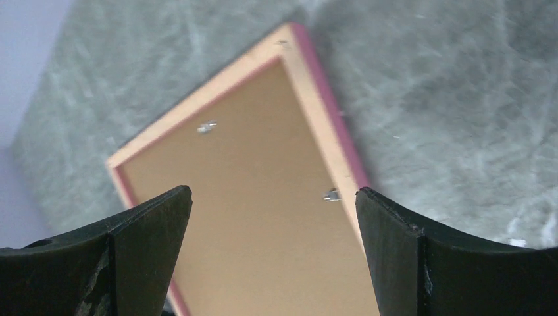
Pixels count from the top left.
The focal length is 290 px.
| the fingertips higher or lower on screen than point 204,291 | higher |
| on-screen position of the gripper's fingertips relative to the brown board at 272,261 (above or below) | above |
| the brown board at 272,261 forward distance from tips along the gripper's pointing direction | 24 millimeters |
